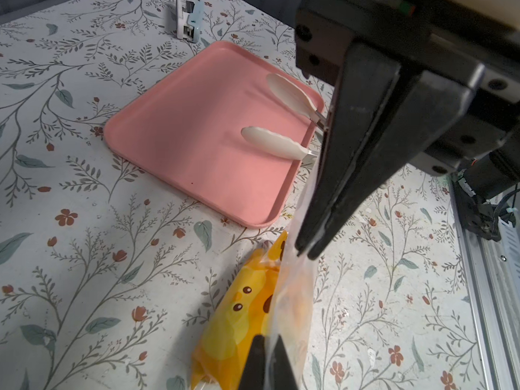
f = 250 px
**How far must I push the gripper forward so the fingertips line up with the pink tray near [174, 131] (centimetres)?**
about 26.1 centimetres

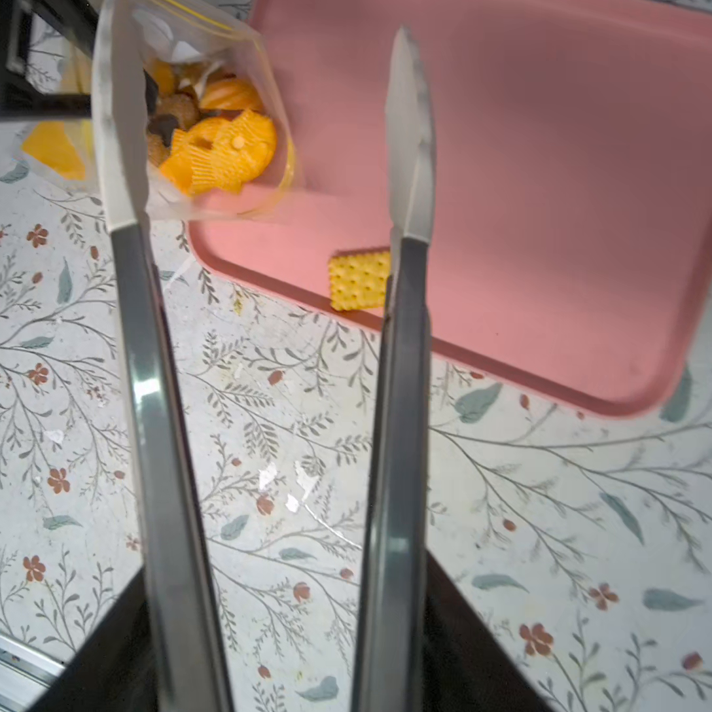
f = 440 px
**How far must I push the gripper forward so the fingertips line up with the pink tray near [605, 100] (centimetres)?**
about 22.8 centimetres

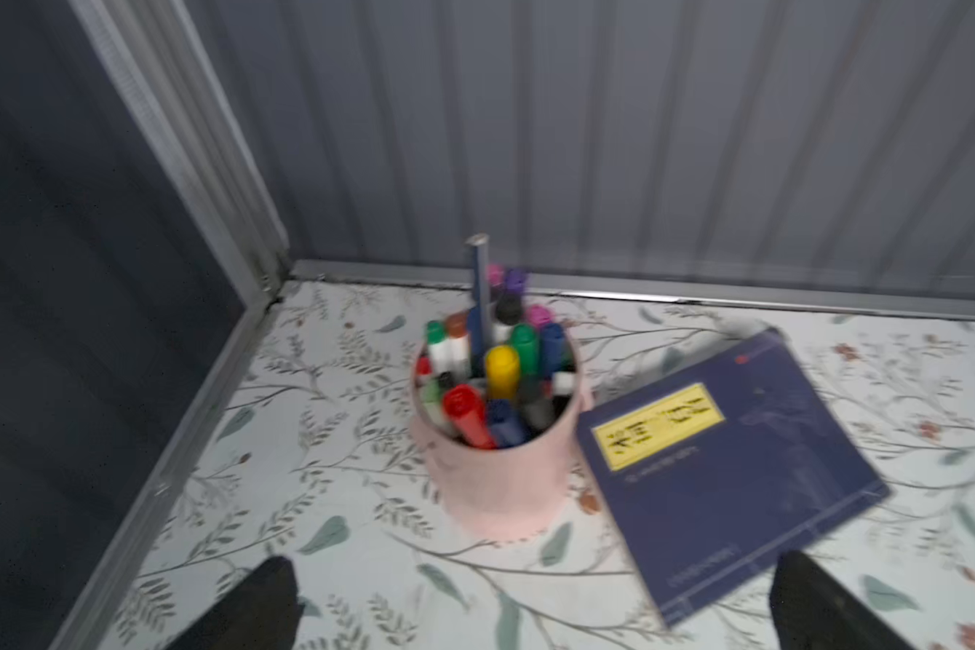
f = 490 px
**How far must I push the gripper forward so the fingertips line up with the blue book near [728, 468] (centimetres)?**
about 18.3 centimetres

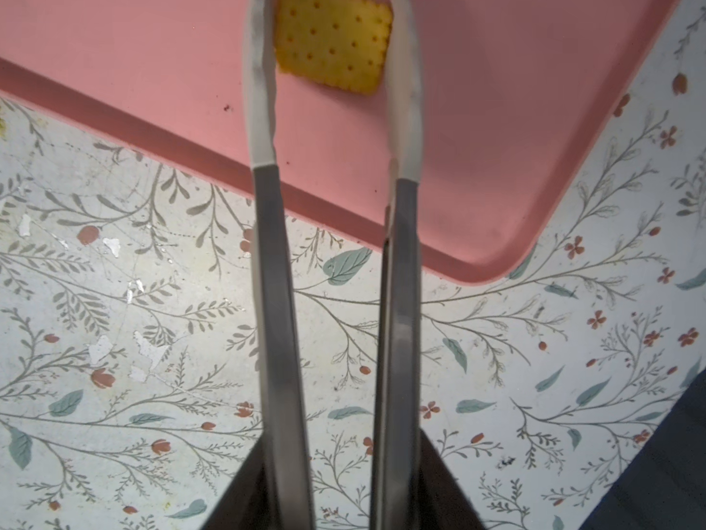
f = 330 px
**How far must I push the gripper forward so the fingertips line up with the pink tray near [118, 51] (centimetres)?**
about 8.9 centimetres

